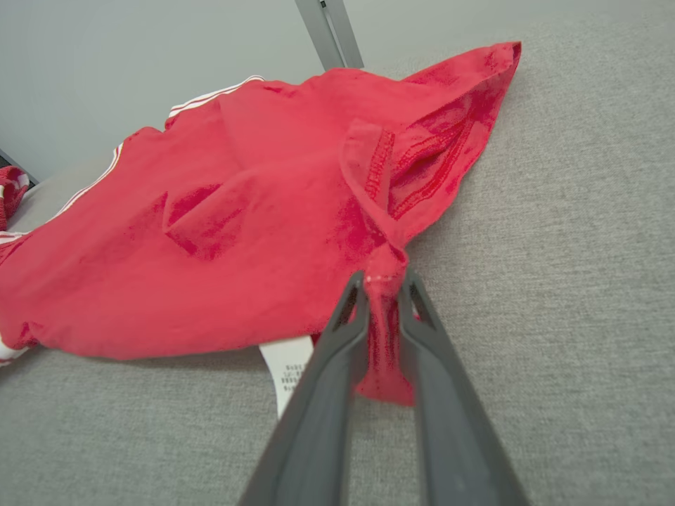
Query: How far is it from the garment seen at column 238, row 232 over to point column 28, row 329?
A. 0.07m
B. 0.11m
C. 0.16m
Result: C
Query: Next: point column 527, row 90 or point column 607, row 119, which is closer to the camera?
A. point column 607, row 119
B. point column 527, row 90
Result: A
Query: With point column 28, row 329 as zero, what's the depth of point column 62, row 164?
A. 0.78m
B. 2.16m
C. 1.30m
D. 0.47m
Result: A
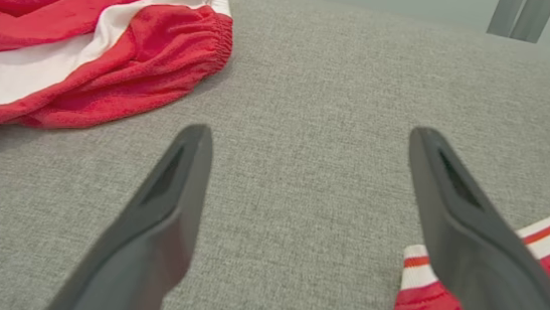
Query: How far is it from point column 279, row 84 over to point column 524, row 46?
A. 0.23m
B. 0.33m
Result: A
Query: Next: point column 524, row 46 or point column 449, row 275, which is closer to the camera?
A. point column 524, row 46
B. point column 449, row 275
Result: B
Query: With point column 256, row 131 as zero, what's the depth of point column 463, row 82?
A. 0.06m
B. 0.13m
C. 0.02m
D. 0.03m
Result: A
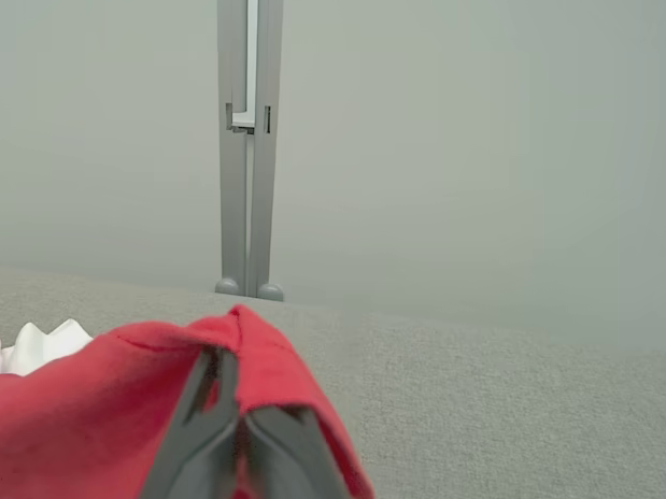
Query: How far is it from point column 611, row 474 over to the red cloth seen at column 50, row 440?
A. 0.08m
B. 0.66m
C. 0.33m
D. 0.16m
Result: C
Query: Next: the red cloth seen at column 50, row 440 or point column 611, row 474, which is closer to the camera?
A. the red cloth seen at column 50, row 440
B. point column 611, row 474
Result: A
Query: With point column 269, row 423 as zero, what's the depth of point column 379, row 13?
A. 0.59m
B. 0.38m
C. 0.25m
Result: A
